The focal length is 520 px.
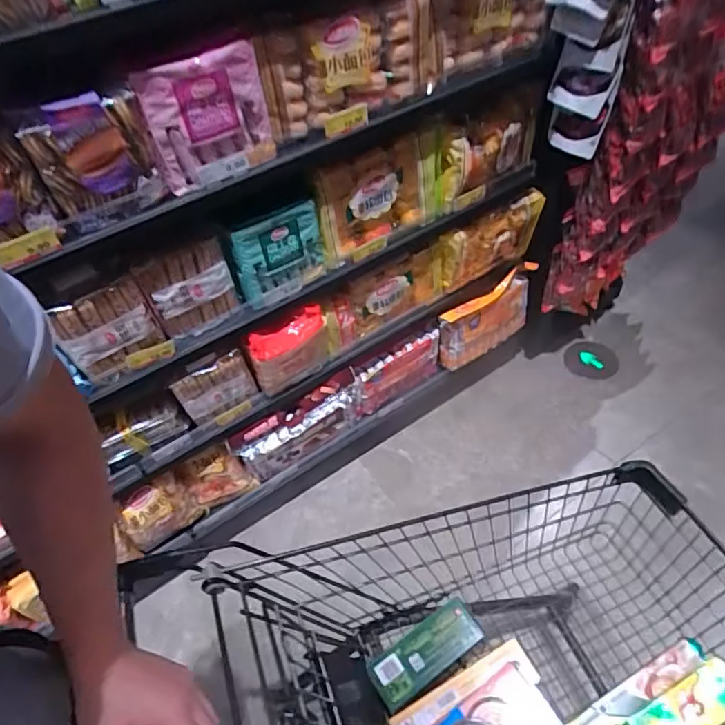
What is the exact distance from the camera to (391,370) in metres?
1.47

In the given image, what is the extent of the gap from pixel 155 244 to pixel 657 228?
1.37 meters

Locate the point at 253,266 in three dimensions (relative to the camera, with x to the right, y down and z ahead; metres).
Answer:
(-0.213, -0.187, 1.025)

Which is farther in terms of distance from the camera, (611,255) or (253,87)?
(611,255)

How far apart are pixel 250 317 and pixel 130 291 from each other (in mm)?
250

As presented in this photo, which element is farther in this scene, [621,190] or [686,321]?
[686,321]

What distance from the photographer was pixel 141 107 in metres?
0.76

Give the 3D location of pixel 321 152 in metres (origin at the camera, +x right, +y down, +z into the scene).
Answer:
(-0.076, -0.385, 0.963)

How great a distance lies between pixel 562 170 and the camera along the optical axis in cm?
125.5

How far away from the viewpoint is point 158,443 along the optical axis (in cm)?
118.5

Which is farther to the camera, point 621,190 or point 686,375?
point 686,375

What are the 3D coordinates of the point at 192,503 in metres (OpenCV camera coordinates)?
(-0.434, 0.360, 1.341)

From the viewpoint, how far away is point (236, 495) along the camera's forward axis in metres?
1.37

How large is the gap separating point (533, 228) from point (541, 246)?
0.07 meters

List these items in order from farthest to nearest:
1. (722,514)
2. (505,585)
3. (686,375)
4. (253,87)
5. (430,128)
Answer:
1. (686,375)
2. (722,514)
3. (430,128)
4. (505,585)
5. (253,87)

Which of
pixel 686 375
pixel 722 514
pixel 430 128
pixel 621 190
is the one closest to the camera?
pixel 430 128

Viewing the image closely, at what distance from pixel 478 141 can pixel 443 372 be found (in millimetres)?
708

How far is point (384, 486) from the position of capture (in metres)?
1.50

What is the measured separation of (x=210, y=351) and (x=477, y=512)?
639 millimetres

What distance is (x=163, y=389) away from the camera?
1.12m

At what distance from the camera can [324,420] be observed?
1342 mm

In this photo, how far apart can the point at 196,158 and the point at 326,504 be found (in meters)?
1.00

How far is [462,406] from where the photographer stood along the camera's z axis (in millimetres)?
1611
